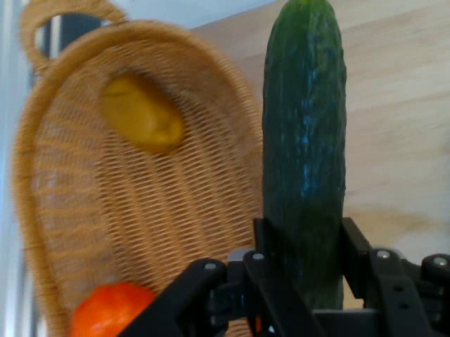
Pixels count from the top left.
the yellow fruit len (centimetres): 9
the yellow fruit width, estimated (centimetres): 6
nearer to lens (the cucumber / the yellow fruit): cucumber
